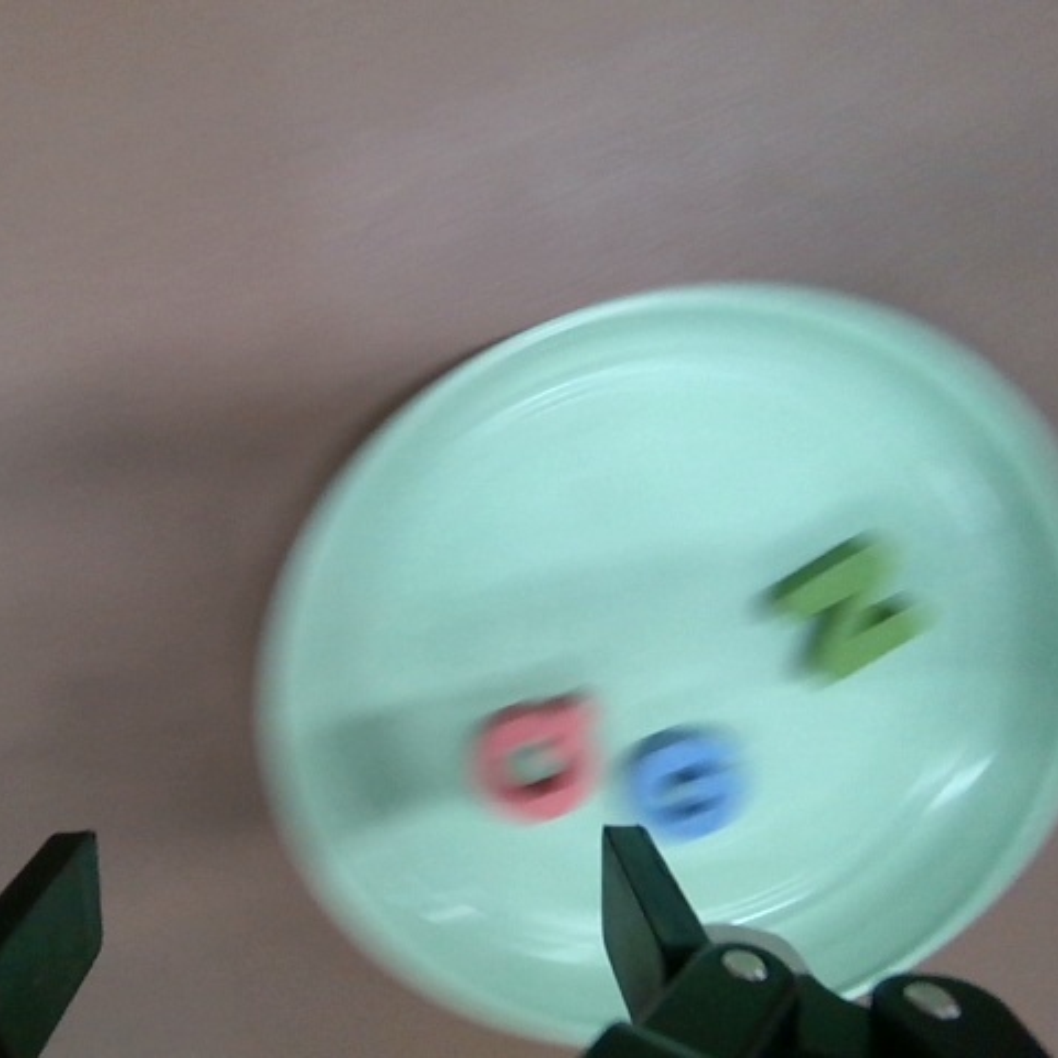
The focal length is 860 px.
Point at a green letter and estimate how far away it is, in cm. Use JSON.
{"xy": [847, 607], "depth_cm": 21.5}
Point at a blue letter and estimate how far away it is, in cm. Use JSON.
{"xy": [684, 785], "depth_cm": 22.9}
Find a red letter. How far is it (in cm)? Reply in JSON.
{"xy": [532, 759], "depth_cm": 22.9}
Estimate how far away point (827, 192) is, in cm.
19.9
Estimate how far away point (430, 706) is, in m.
0.228
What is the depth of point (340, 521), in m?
0.195
